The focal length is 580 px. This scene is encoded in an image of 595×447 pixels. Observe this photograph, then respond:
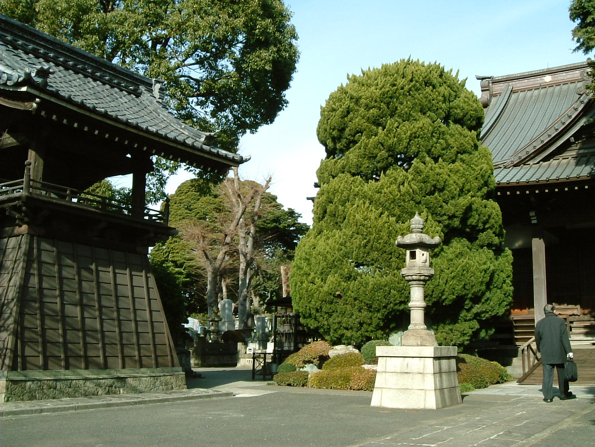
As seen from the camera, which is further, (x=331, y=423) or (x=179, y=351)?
(x=179, y=351)

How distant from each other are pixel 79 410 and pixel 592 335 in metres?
14.0

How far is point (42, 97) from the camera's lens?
1070 centimetres

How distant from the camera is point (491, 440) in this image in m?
6.95

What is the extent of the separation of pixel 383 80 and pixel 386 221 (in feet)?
13.0

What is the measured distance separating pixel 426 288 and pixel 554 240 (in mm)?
6432

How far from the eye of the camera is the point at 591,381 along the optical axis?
13305 millimetres

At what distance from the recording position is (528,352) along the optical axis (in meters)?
15.0

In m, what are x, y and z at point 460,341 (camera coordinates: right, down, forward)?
(4.16, 3.00, 14.87)

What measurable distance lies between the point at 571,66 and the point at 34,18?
2011 cm

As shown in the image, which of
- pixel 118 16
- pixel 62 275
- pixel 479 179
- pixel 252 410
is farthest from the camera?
pixel 118 16

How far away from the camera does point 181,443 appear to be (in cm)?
692

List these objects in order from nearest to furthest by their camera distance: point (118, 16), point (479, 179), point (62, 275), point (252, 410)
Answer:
point (252, 410) → point (62, 275) → point (479, 179) → point (118, 16)

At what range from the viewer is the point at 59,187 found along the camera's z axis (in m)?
12.1

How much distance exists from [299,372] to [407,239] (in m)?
5.95

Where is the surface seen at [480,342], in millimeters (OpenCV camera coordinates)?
(5459, 3535, 17375)

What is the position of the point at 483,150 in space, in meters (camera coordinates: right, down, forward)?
(5.04, -1.98, 15.80)

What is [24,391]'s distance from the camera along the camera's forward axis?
10891 millimetres

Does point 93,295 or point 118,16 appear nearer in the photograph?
point 93,295

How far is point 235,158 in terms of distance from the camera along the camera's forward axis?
14477 mm

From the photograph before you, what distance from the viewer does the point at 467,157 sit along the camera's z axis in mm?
15453

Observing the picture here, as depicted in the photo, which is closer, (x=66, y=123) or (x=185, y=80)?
(x=66, y=123)

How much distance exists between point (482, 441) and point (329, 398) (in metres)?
5.81
